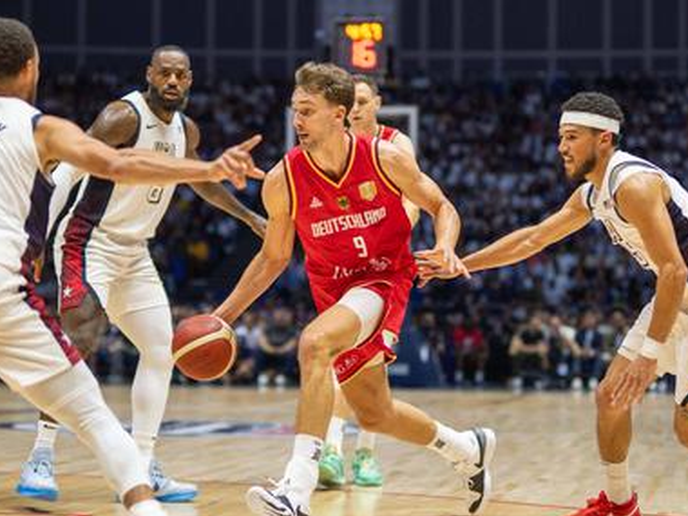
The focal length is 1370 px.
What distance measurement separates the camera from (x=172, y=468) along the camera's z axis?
846cm

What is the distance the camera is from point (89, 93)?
31719mm

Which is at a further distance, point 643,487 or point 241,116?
point 241,116

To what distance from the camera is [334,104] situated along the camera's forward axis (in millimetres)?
6026

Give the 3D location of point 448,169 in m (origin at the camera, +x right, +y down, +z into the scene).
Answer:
(2.17, -1.85, 28.87)

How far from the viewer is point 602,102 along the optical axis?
5999 mm

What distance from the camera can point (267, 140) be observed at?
96.9 feet

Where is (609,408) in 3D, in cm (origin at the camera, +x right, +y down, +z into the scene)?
(113, 64, 588)

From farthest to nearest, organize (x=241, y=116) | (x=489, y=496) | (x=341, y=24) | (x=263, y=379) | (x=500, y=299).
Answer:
(x=241, y=116) > (x=500, y=299) > (x=263, y=379) > (x=341, y=24) > (x=489, y=496)

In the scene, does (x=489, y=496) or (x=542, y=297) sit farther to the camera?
(x=542, y=297)

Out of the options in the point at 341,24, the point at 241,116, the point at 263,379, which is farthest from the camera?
the point at 241,116

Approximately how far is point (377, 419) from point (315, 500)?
0.85m

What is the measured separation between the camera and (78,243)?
7017 millimetres

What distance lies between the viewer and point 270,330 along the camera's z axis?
20904 mm

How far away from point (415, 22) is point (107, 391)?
19879 mm

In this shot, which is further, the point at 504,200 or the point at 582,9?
the point at 582,9

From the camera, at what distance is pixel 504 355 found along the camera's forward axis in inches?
825

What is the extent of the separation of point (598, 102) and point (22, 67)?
2.55 m

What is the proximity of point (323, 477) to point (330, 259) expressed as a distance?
1701 millimetres

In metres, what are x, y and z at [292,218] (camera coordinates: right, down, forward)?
(-0.23, -0.18, 6.23)

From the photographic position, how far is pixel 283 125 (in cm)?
3093

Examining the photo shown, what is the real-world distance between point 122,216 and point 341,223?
1.42 meters

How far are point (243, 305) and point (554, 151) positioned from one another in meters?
23.8
